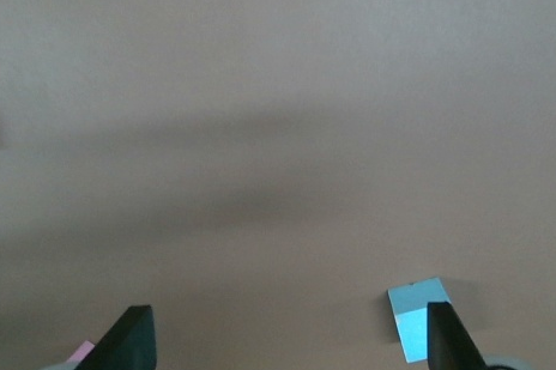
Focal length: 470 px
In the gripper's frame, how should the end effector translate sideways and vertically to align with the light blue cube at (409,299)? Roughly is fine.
11 cm to the right / 16 cm down.
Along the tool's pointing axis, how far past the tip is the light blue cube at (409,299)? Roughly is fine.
33 cm.
